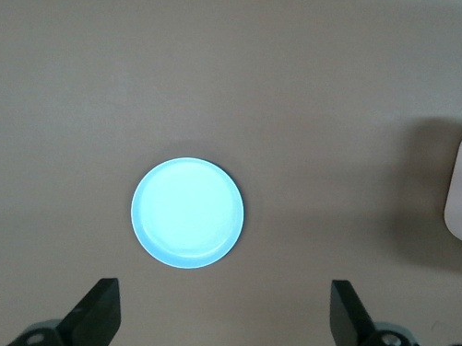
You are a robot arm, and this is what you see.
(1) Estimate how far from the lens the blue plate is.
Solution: Around 0.605 m
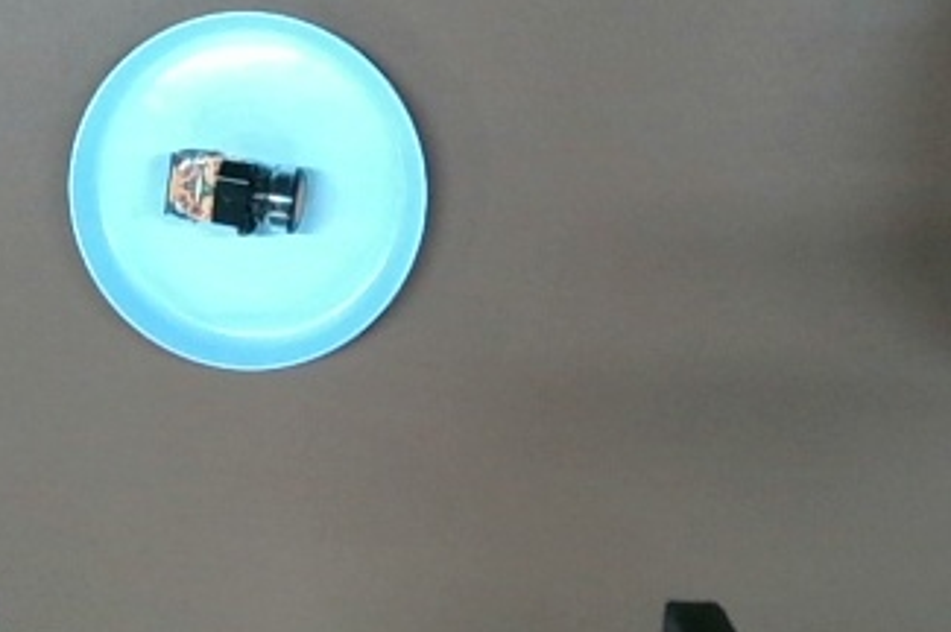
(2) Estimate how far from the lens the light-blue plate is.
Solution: Around 0.595 m
